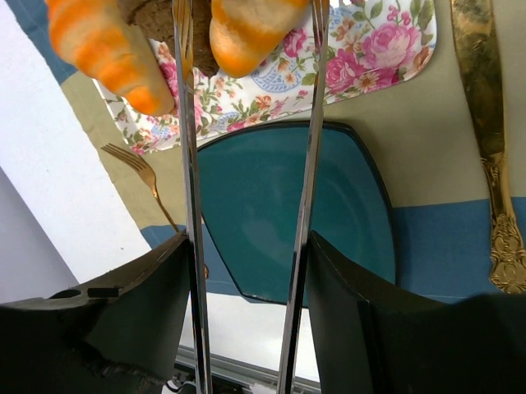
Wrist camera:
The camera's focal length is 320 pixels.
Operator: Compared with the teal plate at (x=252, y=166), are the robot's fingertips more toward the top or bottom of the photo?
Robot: The robot's fingertips are nearer the bottom of the photo than the teal plate at (x=252, y=166).
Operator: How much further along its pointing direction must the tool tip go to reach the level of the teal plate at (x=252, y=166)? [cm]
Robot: Around 11.1 cm forward.
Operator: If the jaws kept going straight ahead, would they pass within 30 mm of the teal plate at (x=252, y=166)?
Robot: No.
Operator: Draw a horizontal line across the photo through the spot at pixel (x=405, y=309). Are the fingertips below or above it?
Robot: The fingertips appear above the spot at pixel (x=405, y=309) in the photo.
